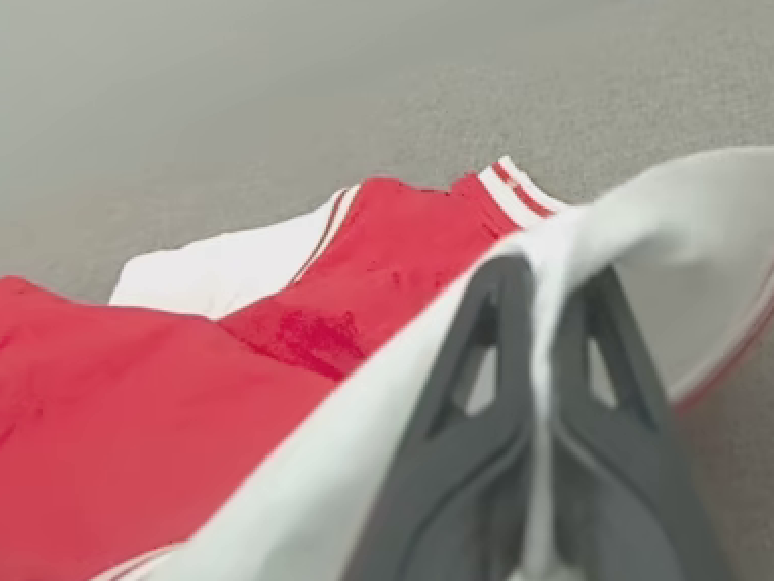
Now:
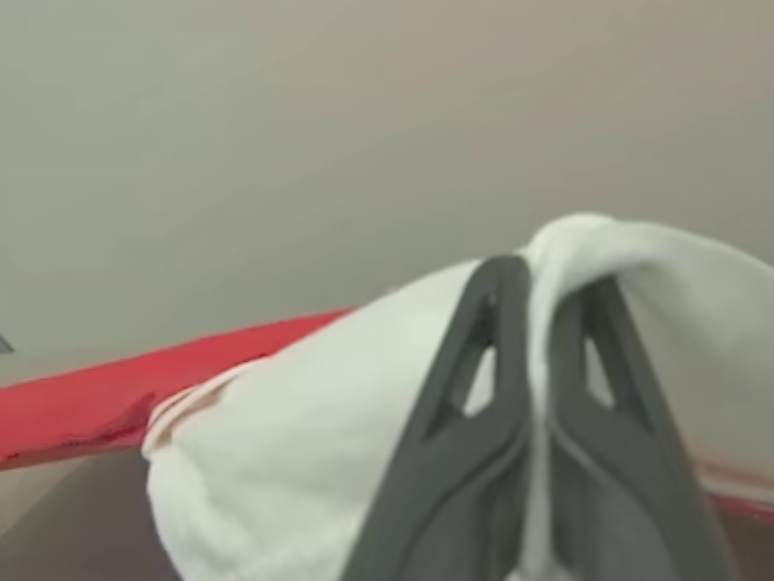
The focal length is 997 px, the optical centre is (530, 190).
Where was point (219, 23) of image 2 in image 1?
out of view
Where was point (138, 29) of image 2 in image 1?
out of view
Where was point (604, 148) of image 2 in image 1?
out of view
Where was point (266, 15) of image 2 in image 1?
out of view
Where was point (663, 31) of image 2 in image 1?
out of view
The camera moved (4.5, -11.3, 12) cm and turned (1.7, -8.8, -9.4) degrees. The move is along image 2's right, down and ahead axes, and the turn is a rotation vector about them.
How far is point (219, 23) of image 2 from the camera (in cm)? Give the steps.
In image 1: out of view, so can't triangulate
Depth by eye ~ 70.7 cm
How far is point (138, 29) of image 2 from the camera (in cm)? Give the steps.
In image 1: out of view, so can't triangulate
Depth by eye ~ 73.4 cm
